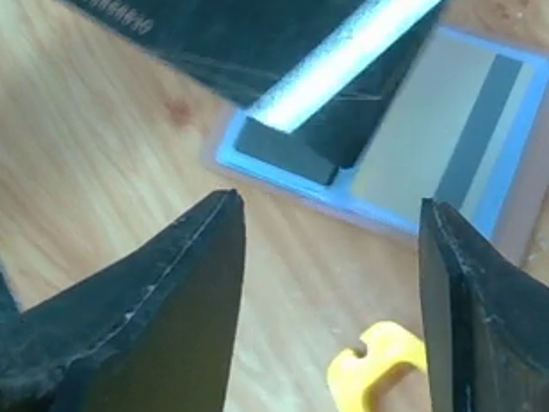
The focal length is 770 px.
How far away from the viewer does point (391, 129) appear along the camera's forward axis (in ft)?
1.108

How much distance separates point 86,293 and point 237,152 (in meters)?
0.264

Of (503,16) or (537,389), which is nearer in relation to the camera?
(537,389)

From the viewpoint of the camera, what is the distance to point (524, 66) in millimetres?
325

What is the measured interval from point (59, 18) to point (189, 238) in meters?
0.345

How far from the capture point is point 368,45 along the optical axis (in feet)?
0.526

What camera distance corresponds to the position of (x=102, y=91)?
0.409 m

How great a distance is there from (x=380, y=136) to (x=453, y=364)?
0.237m

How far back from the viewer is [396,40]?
0.159 metres

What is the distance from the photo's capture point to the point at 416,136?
33.3 cm

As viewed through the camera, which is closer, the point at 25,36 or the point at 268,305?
the point at 268,305

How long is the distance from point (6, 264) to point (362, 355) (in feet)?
0.618

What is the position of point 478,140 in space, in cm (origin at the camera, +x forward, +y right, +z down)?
(32.4, 8.9, -2.9)

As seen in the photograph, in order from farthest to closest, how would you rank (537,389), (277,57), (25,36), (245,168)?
1. (25,36)
2. (245,168)
3. (277,57)
4. (537,389)

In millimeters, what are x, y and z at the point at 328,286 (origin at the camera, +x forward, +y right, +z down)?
(340, 25, 34)

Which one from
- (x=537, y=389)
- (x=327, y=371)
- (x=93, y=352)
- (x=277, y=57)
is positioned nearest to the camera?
(x=537, y=389)

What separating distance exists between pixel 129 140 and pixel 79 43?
2.79 inches

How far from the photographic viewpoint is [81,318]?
93 mm

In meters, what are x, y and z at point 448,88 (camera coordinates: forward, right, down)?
(0.334, 0.078, -0.053)

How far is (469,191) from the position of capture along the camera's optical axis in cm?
31.9

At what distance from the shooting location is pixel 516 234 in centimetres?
31.3

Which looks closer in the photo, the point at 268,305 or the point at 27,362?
the point at 27,362

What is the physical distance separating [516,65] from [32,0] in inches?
10.90
